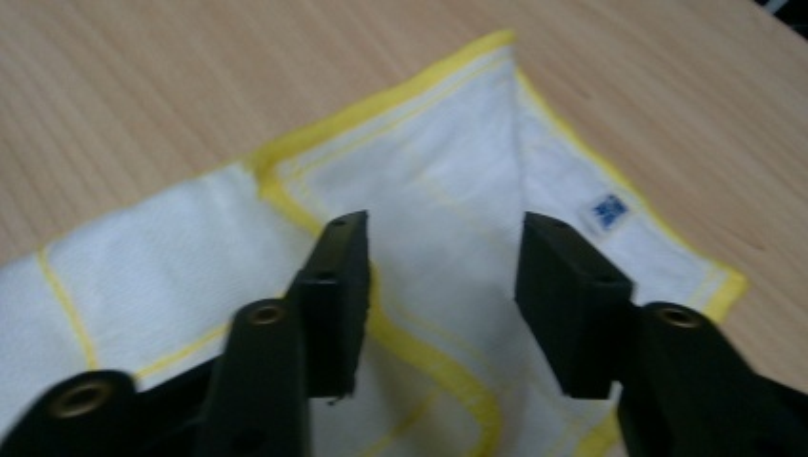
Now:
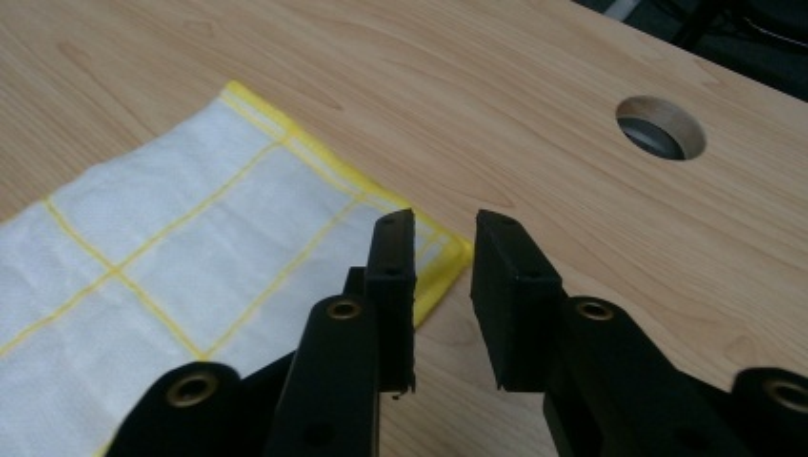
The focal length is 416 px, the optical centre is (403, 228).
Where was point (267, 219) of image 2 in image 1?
[534, 199]
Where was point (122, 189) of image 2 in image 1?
[390, 127]
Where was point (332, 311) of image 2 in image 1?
on the gripper
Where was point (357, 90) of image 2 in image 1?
[602, 82]
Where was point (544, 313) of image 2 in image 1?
on the gripper
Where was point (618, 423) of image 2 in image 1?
on the gripper
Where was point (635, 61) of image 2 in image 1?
out of view
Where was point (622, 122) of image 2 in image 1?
out of view
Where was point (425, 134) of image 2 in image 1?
[673, 148]
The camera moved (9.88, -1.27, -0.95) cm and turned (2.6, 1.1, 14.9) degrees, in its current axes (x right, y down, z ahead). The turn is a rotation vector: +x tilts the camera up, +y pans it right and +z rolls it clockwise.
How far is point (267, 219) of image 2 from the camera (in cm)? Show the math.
Same point in image 1: (534, 199)
Lens distortion: small
With the camera's turn undone = (534, 199) rotated by (-2.6, -1.1, -14.9) degrees = (516, 186)
Disparity in x = 516 − 267 = 249 px
Pixels from centre = 516 − 403 = 113 px
Depth = (focal length × move right − pixels from centre × move ahead) ÷ disparity = (416 × 9.88 − 113 × (-0.95)) ÷ 249 = (4110.08 − (-107.35)) ÷ 249 = 4217.43 ÷ 249 = 16.9 cm
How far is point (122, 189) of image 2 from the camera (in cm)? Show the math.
Same point in image 1: (390, 127)
Lens distortion: small
With the camera's turn undone = (390, 127) rotated by (-2.6, -1.1, -14.9) degrees = (359, 154)
Disparity in x = 359 − 122 = 237 px
Pixels from centre = 359 − 403 = -44 px
Depth = (focal length × move right − pixels from centre × move ahead) ÷ disparity = (416 × 9.88 − (-44) × (-0.95)) ÷ 237 = (4110.08 − 41.8) ÷ 237 = 4068.28 ÷ 237 = 17.2 cm
